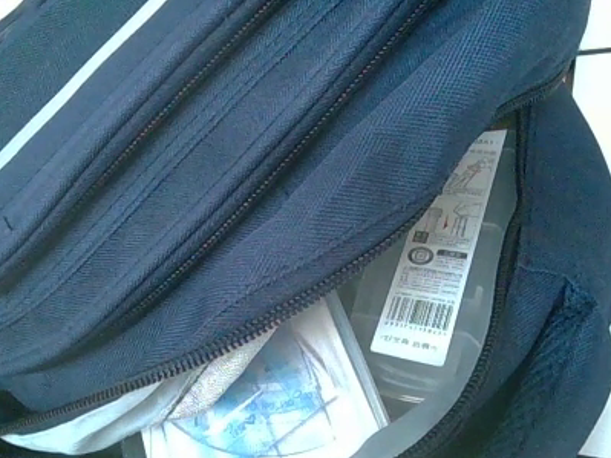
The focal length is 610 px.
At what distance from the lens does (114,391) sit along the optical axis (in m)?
0.160

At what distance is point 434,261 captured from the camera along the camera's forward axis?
21.1cm

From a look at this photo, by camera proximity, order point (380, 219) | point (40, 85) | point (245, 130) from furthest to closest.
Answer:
point (40, 85) → point (245, 130) → point (380, 219)

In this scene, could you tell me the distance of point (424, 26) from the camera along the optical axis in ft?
0.541

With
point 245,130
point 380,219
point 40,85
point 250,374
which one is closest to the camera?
point 380,219

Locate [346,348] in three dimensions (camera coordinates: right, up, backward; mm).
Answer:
(13, -39, -195)

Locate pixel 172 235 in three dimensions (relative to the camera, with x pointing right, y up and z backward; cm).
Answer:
(-3.5, -0.2, -15.8)

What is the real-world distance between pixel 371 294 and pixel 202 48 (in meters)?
0.096

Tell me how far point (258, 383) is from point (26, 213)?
0.290ft

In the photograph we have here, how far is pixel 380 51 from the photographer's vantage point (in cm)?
16.2

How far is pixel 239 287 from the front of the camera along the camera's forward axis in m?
0.146

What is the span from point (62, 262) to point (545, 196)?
0.517ft

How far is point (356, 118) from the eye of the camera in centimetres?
15.8

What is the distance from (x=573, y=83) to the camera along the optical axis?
11.73 inches

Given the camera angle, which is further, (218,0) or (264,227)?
(218,0)

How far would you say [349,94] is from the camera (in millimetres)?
161

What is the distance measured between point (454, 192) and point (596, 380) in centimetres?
8.2

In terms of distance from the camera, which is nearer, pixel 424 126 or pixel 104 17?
pixel 424 126

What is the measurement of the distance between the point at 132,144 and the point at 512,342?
125mm

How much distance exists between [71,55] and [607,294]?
205 mm

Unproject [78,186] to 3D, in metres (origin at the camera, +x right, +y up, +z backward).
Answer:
(-0.065, 0.012, -0.172)

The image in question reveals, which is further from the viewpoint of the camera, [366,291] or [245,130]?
[366,291]

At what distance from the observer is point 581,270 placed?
191 millimetres
